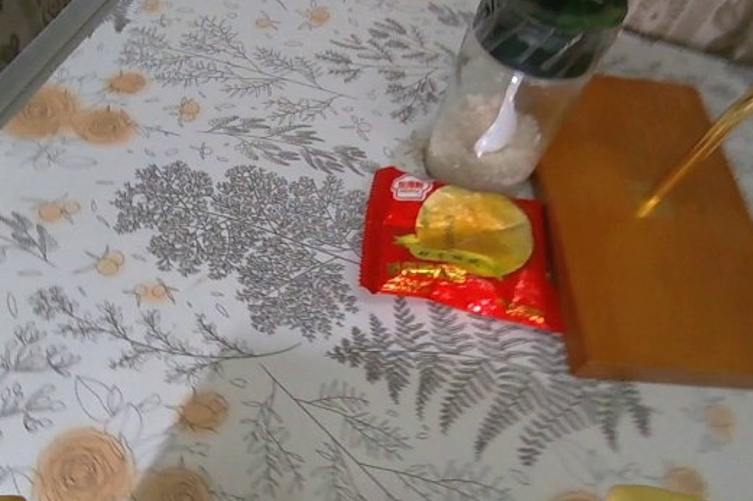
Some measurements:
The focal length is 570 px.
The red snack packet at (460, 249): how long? 9.6 cm.
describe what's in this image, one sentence A shiny red packet with a yellow design lies on a plant-print tablecloth, next to a clear jar with a dark green lid and a brown wooden board.
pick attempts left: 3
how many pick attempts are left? 3 pick attempts
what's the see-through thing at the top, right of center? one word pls Jar
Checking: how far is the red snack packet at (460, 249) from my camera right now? 28.6 cm.
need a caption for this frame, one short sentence Tabletop with a few kitchen items on a botanical-print cloth.
